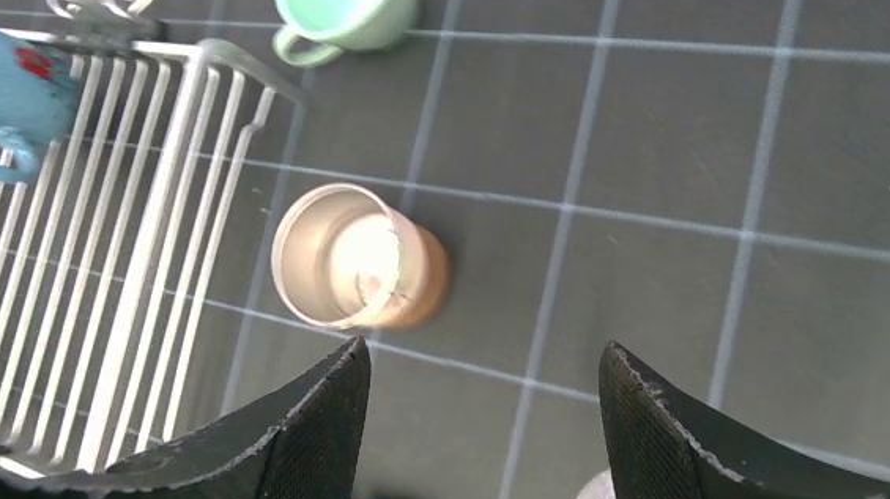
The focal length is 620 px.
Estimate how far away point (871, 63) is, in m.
0.33
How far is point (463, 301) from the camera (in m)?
0.39
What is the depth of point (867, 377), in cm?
31.6
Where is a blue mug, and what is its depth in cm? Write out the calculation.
Pixel: (35, 93)
Endpoints: (33, 43), (33, 178)
Apparent size = 178 - 43 = 135 px
Actual size: about 10.3 cm
Depth = focal length * actual size / apparent size = 620 * 10.3 / 135 = 47.3 cm
